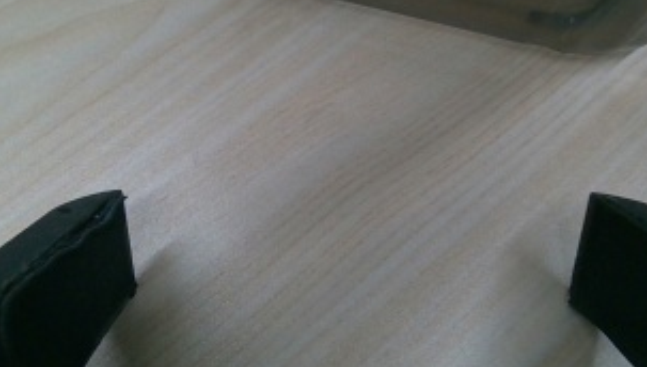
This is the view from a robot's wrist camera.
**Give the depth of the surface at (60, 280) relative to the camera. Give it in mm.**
64 millimetres

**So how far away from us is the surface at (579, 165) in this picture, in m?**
0.118 metres

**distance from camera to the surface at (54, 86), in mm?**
122 millimetres

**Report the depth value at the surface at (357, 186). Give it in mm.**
112 millimetres

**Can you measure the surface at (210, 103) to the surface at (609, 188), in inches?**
4.0 inches

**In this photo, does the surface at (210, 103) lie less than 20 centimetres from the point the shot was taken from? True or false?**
true

